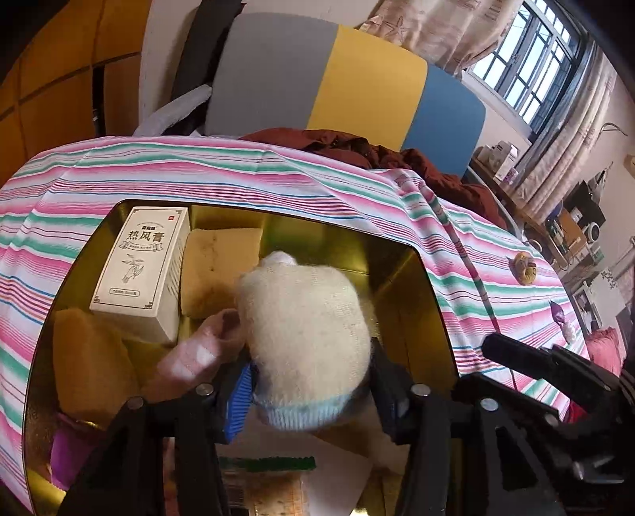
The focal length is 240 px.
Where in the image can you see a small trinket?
(524, 268)

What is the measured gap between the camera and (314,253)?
0.701 feet

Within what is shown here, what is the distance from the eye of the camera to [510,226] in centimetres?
66.9

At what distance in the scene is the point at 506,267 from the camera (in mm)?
390

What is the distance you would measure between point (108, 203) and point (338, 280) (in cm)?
28.5

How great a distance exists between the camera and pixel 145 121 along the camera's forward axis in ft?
1.23

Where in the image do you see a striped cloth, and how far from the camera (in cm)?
(246,174), 28.7 cm

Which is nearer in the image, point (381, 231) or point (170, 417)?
point (170, 417)

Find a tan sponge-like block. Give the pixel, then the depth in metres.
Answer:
(216, 270), 0.164 metres

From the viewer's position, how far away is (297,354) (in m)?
0.09

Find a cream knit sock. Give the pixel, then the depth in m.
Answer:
(305,329), 0.091 m

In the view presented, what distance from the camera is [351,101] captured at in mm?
687

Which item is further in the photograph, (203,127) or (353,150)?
(203,127)

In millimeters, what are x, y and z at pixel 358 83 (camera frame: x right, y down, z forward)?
(162, -677, 643)

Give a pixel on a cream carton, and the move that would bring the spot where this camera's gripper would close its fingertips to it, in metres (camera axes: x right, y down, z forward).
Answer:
(143,273), offset (-0.104, -0.037, -0.005)

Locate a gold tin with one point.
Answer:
(397,286)

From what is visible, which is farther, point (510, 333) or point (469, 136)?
point (469, 136)

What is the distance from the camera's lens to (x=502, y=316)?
0.914 feet

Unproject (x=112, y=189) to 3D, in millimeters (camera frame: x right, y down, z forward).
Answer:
(-252, -111, 217)

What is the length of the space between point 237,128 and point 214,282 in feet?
2.66

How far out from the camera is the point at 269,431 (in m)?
0.11

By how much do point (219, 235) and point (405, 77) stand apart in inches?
36.67

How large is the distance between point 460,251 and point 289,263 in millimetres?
327
